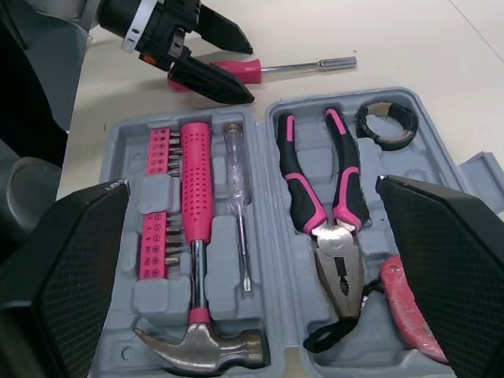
Which is nearer to bumping into the top border of the picture: the screwdriver at column 248, row 72 or the pink perforated handle at column 196, row 183?
A: the screwdriver B: the pink perforated handle
A: the screwdriver
In a depth image where larger numbers mean farther from the camera, which would have the smaller value, the hammer at column 204, row 354 or the screwdriver at column 248, row 72?
A: the hammer B: the screwdriver
A: the hammer
